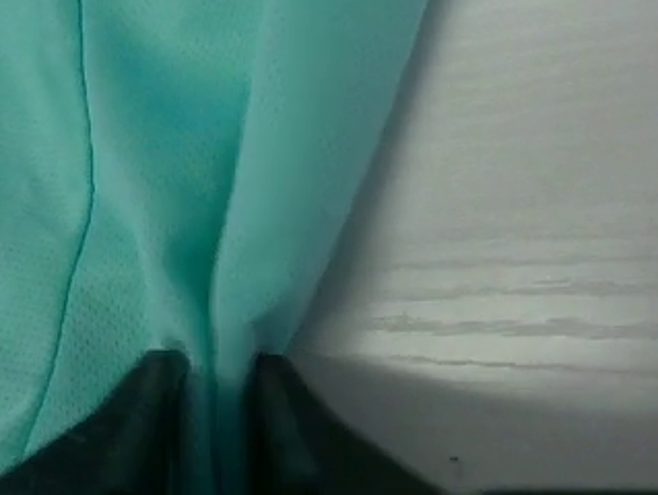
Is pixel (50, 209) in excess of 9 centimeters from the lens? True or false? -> true
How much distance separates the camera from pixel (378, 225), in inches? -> Approximately 5.9 inches.
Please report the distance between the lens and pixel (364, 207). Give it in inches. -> Maybe 6.0 inches.
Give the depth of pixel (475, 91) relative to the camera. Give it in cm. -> I'd say 14.6 centimeters.
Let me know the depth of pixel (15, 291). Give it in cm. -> Approximately 17.5 centimeters.
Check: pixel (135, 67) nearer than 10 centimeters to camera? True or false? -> false
